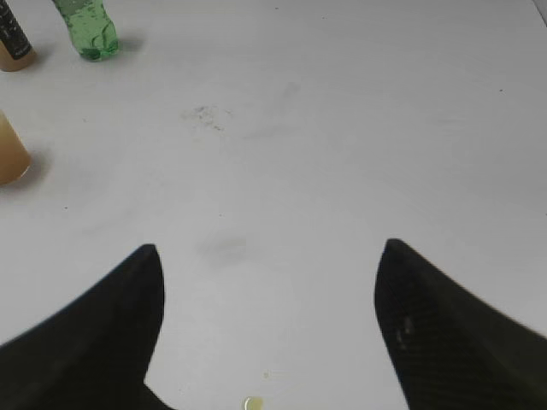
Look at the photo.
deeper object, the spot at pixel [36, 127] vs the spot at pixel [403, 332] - the spot at pixel [36, 127]
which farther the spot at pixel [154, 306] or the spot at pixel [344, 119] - the spot at pixel [344, 119]
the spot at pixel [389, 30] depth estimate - 57.0cm
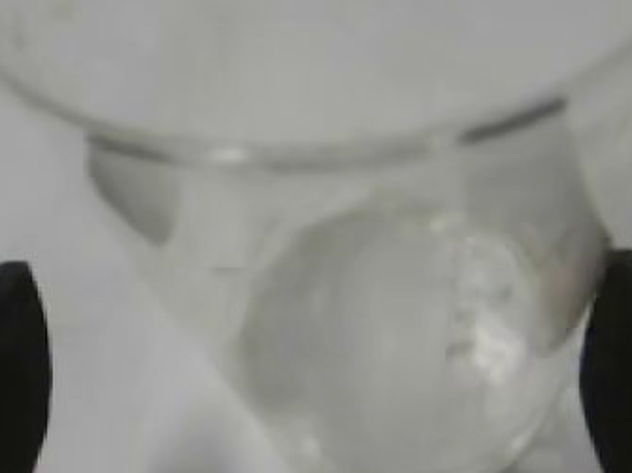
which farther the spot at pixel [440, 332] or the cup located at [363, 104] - the cup located at [363, 104]
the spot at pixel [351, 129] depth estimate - 18.2cm
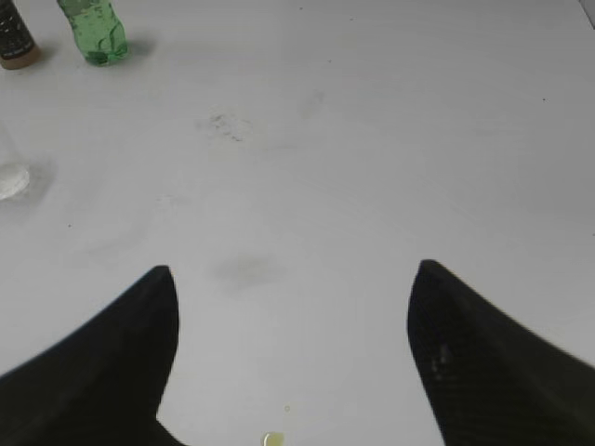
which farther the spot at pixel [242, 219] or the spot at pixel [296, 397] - the spot at pixel [242, 219]
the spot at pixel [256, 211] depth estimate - 41.4cm
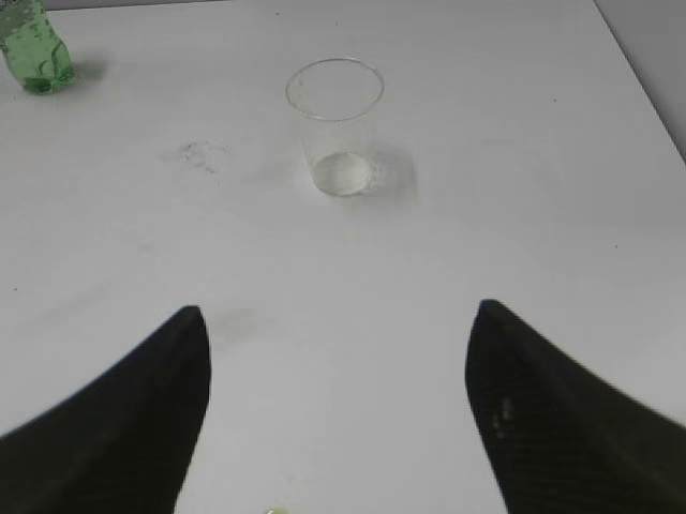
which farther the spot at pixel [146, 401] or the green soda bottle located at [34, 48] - the green soda bottle located at [34, 48]
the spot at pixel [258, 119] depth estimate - 50.9cm
